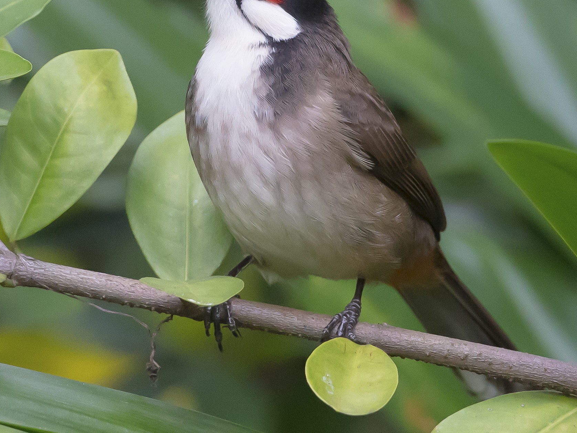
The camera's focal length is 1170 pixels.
Camera-to-green leaf at x=62, y=136 range?
(A) 6.1 inches
(B) 10.3 inches
Answer: (B)
Which has the lower depth value, point x=442, y=104 or point x=191, y=203?
(A) point x=191, y=203
(B) point x=442, y=104
Answer: (A)
Is the camera closer to the red-whiskered bulbul than to point x=541, y=40?
(A) Yes
(B) No
Answer: (A)
Determine the distance from the red-whiskered bulbul at x=311, y=135 to point x=442, y=104.
(A) 4.2 inches
(B) 2.4 inches
Answer: (A)
Let me know the depth of point x=145, y=36.
(A) 30.1 inches
(B) 126.0 inches
(C) 14.7 inches
(D) 61.6 inches
Answer: (C)
Judging from the image, how far is point x=191, y=203 from the green leaf at x=62, y=136?
(A) 1.6 inches
(B) 0.5 inches
(C) 0.9 inches
Answer: (A)
Any idea how far point x=541, y=40 is from point x=145, y=36?
(A) 5.9 inches
(B) 21.1 inches
(C) 11.2 inches
Answer: (A)
